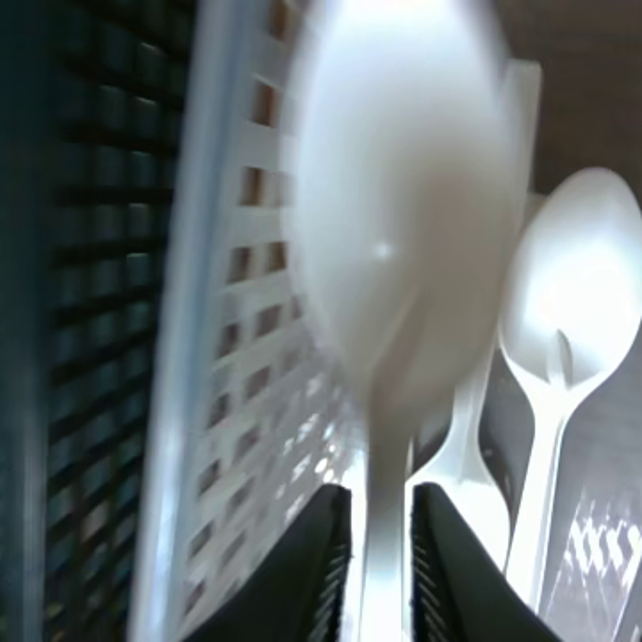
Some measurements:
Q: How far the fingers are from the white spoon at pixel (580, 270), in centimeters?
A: About 8.7 cm.
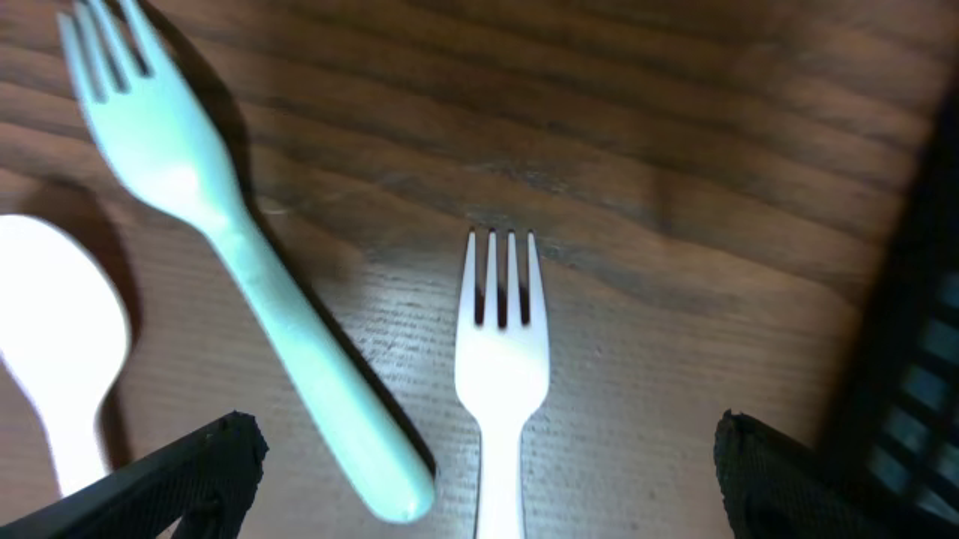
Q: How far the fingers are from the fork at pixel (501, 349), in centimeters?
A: About 3.9 cm.
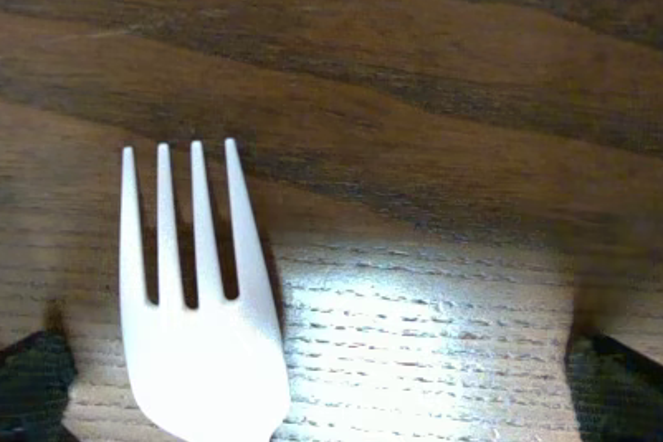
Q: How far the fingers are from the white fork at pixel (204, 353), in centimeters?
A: About 1.9 cm.
